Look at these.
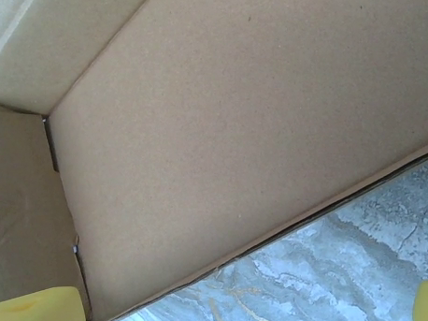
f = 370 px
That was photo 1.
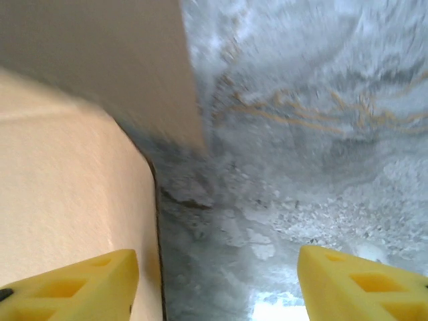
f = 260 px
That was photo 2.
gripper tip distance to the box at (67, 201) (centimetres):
12.7
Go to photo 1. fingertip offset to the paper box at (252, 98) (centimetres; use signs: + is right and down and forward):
0.3, -2.7, 9.7
